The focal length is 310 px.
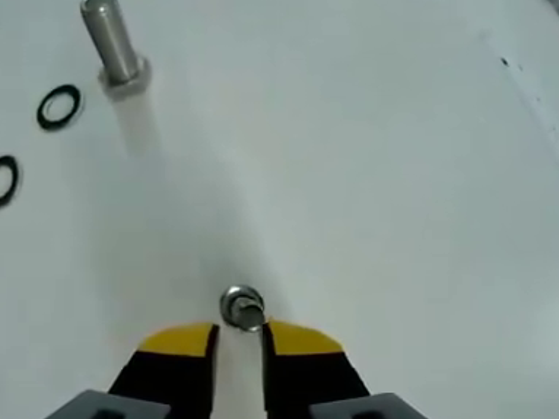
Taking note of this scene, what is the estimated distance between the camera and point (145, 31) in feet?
0.580

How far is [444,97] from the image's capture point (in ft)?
0.665

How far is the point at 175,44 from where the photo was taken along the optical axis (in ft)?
0.580

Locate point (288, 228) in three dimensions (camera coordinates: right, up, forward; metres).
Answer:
(0.005, -0.010, 0.157)

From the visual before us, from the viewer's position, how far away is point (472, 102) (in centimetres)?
20.8

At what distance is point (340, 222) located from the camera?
163 millimetres

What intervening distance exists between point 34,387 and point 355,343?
17.7 cm

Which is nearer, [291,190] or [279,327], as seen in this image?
[279,327]

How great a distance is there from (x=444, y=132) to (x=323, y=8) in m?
0.132

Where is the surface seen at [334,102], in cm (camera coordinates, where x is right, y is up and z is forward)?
(3.6, 6.5, 18.2)

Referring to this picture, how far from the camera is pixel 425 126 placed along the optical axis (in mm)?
191

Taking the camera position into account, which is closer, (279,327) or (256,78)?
(279,327)

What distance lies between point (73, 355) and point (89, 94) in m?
0.157

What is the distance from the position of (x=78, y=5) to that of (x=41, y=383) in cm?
28.4

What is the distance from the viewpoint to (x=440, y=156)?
186 mm

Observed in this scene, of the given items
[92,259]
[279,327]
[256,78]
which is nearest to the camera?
[279,327]

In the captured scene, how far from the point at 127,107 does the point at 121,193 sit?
0.055 metres

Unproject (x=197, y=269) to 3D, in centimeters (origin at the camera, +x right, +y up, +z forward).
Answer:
(-3.9, -2.9, 14.5)

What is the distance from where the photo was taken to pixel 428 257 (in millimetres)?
167

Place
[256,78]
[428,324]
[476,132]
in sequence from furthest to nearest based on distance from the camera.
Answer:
[476,132] > [256,78] > [428,324]

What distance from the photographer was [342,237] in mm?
161

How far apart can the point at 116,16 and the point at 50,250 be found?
5.03 inches
